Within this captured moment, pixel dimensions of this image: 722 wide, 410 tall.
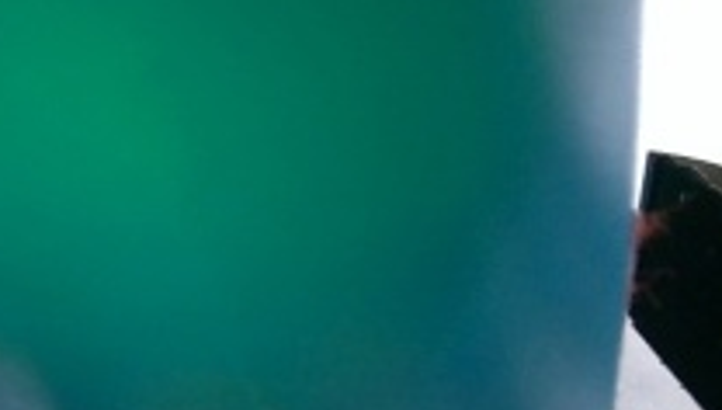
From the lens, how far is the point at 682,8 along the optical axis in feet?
0.75

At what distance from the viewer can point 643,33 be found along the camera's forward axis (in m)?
0.22

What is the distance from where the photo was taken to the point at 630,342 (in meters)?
0.17

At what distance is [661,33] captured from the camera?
0.22 meters

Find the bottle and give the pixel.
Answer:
(192, 168)

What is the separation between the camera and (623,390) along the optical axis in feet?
0.53

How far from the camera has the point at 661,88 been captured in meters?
0.21

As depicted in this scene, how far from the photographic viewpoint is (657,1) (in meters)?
0.23
